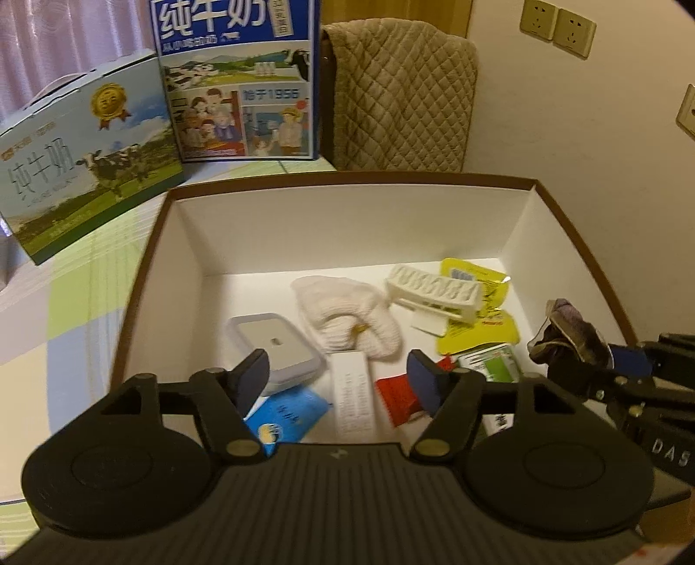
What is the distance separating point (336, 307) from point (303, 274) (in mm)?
97

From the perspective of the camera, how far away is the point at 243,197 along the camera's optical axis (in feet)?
0.828

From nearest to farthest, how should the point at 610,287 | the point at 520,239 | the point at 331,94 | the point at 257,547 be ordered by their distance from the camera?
the point at 257,547 < the point at 610,287 < the point at 520,239 < the point at 331,94

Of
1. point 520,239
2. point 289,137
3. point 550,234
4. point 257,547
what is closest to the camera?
point 257,547

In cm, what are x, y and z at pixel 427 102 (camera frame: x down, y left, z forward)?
(-37.9, -18.9, 60.9)

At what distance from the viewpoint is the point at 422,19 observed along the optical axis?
0.505 meters

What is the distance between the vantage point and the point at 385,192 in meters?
0.267

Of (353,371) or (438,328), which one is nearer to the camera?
(353,371)

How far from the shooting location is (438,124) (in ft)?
2.182

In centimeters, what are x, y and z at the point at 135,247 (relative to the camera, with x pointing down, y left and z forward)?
(-3.8, 25.5, 34.7)

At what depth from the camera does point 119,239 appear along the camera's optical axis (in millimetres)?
354

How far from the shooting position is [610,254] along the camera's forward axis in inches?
20.49

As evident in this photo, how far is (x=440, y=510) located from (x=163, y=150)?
465mm

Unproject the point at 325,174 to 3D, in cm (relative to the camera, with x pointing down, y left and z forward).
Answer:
(-8.3, 1.1, 25.3)

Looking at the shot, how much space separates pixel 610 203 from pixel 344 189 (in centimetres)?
60.3

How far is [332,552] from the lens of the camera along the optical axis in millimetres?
36

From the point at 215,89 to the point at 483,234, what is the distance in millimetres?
387

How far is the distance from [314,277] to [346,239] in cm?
4.7

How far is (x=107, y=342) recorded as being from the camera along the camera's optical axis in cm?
26.8

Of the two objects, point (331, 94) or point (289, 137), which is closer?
point (289, 137)

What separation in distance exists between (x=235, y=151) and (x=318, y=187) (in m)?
0.266

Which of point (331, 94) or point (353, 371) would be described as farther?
point (331, 94)

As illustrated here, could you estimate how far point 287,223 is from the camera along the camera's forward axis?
0.922 ft
